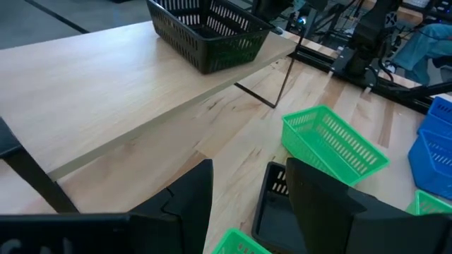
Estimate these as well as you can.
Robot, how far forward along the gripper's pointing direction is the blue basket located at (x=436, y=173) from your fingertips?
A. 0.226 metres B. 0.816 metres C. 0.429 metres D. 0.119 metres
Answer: A
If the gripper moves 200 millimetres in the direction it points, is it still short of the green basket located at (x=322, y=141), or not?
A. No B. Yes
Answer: B
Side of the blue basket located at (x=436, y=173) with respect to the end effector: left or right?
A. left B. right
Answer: B
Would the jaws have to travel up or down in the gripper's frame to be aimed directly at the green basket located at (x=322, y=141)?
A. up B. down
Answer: B
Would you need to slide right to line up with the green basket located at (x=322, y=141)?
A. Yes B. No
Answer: A
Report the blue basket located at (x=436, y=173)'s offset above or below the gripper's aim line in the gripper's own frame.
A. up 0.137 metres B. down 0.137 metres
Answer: B
